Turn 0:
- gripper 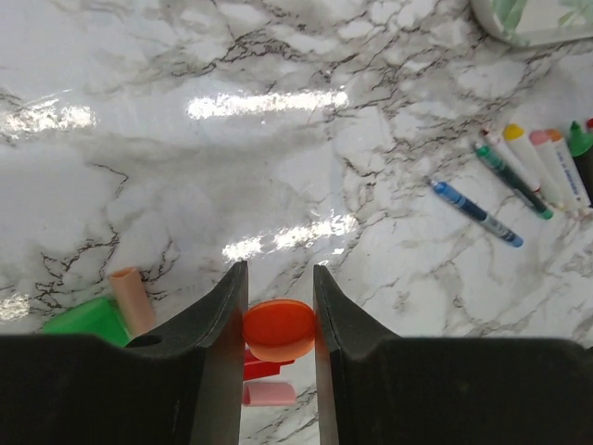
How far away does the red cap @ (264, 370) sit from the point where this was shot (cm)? 19.9 centimetres
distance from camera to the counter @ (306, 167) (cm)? 20.3 centimetres
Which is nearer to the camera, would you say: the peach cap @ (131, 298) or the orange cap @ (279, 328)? The orange cap
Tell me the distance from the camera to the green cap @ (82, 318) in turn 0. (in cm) 15.2 centimetres
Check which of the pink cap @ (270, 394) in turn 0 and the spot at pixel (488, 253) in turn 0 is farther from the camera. The spot at pixel (488, 253) in turn 0
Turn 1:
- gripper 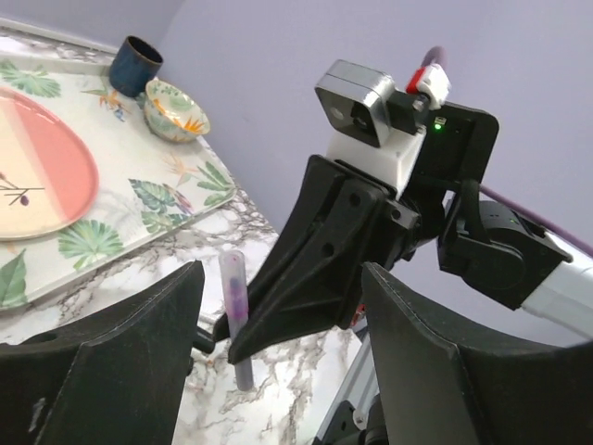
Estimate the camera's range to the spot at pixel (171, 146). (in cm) 61.7 centimetres
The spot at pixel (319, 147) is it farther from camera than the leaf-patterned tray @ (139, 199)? Yes
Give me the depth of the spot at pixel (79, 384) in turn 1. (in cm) 6.6 centimetres
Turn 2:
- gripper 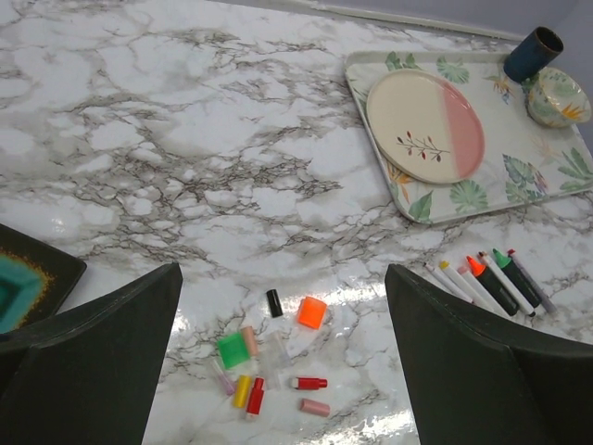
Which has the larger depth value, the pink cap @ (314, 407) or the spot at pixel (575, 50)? The spot at pixel (575, 50)
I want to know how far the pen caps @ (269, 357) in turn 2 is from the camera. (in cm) 39.0 centimetres
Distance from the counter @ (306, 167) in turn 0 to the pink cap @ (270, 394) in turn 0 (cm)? 13.4 centimetres
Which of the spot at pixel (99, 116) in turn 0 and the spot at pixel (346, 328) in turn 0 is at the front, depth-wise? The spot at pixel (346, 328) in turn 0
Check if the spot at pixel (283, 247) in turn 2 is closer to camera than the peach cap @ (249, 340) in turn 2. No
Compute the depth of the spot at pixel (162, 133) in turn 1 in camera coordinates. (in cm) 59.2 centimetres
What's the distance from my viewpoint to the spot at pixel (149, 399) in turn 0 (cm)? 5.2 centimetres
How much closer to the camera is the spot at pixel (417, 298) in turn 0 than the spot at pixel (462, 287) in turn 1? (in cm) 38.9 centimetres
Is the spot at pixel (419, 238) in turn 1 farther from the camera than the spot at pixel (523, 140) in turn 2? No
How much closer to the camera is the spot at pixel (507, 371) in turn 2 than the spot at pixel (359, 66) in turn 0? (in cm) 14.5 centimetres
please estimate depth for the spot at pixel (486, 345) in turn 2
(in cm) 7.1 centimetres
